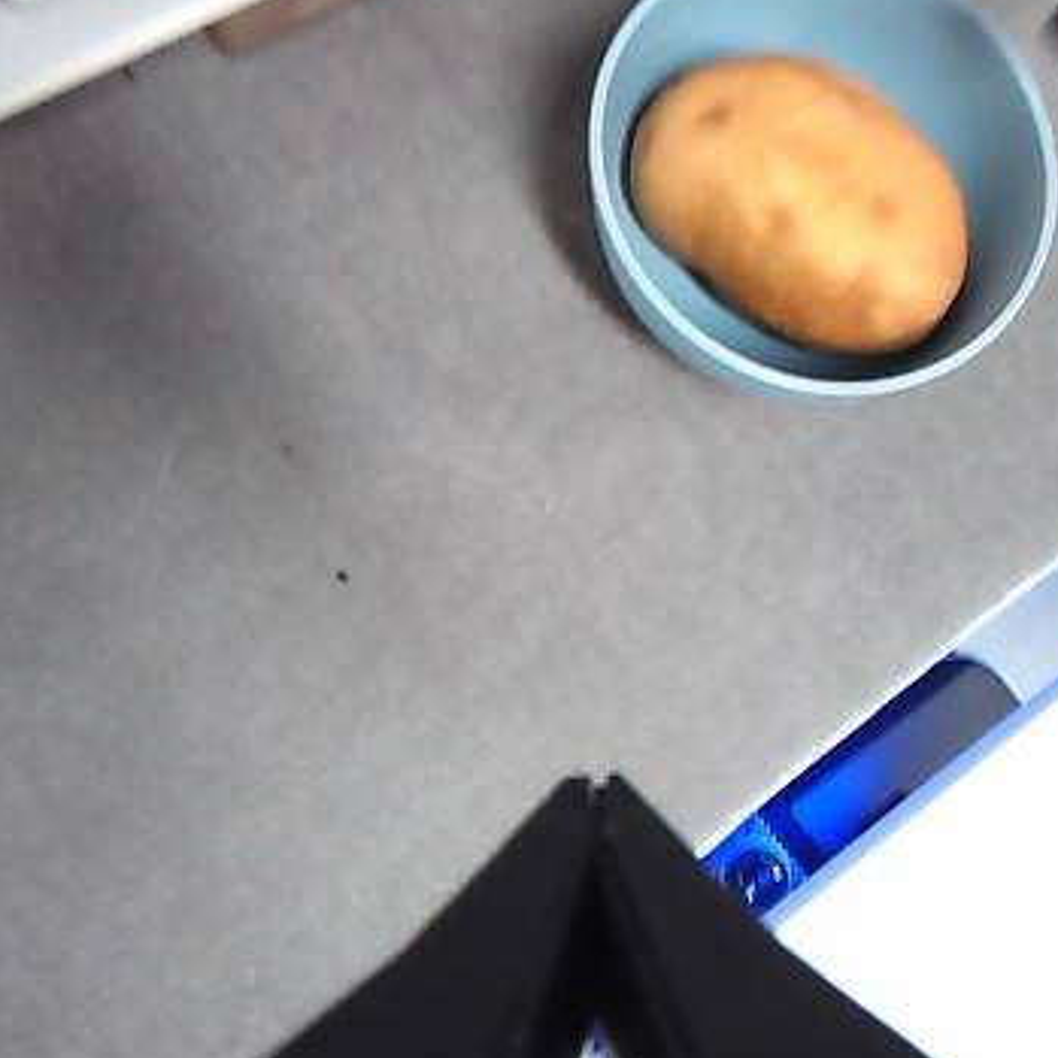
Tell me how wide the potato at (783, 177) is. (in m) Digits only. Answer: 0.062
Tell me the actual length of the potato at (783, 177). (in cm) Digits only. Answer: 9.0
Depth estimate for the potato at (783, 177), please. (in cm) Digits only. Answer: 33.4
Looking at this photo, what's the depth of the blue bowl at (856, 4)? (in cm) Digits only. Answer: 36.4
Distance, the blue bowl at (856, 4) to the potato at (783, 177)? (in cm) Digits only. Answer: 6.6
